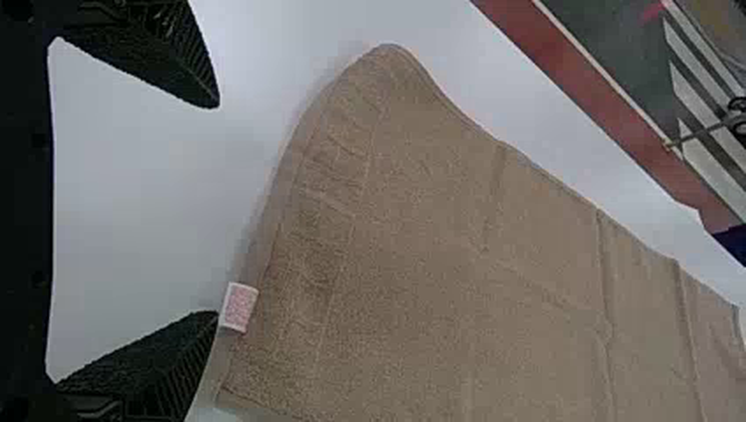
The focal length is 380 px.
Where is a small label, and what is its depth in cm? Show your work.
Position in the image: (238, 306)
Edges: (230, 327), (244, 285)
Apparent size = sqrt((244 - 230)**2 + (327 - 285)**2) = 44 px
Actual size ~ 2.6 cm
Distance = focal length * actual size / apparent size = 380 * 2.6 / 44 = 22.5 cm
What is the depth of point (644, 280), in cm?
52.5
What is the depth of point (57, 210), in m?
0.208
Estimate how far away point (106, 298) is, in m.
0.207
